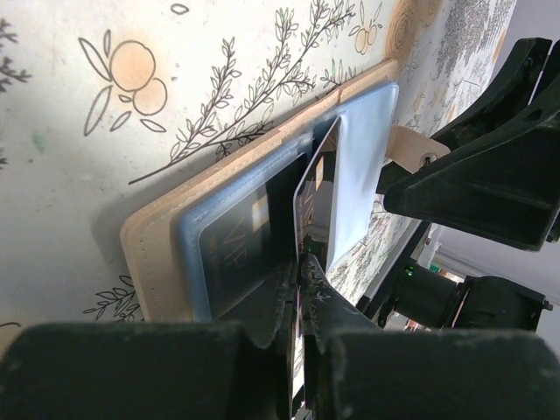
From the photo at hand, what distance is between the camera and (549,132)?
0.168 meters

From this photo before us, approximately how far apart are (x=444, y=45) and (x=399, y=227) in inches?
6.79

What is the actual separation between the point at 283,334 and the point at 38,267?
1.99 inches

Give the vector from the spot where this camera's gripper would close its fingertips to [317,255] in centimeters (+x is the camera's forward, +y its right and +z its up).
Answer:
(2.2, 1.0, 0.0)

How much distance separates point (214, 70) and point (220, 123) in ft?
0.048

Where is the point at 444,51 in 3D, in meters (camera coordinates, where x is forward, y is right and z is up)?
(0.263, 0.118, 0.114)

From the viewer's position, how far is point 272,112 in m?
0.121

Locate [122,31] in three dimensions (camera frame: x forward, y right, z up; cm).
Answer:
(7.2, -3.0, 3.4)

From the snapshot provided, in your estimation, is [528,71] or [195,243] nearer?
[195,243]

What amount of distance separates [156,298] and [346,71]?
112 millimetres

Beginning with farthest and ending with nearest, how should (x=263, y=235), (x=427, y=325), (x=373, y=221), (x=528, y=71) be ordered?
(x=427, y=325) → (x=373, y=221) → (x=528, y=71) → (x=263, y=235)

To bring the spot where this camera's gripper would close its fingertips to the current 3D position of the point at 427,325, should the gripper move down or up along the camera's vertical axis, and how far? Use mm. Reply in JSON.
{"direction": "down", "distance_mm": 108}

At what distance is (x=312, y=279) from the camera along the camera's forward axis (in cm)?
11.1

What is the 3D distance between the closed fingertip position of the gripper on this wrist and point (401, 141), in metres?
0.107

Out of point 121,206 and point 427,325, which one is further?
point 427,325

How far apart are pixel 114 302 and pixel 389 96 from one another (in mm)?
147

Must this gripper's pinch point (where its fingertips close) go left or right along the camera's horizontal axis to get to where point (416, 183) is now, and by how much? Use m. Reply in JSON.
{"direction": "right", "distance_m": 0.064}

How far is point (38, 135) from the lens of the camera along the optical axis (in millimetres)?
68

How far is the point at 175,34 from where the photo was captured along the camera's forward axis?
0.082 meters

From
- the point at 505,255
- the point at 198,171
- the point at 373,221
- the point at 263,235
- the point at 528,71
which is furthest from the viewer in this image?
the point at 505,255

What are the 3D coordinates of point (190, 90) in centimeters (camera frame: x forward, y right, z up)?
(9.1, -2.1, 2.8)

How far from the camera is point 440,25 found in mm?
231

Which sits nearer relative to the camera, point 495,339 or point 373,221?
point 495,339

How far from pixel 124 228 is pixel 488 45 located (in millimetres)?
446

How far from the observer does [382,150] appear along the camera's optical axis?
0.198 metres

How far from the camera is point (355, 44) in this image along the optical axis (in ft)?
0.490

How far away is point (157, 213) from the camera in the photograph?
0.091 metres
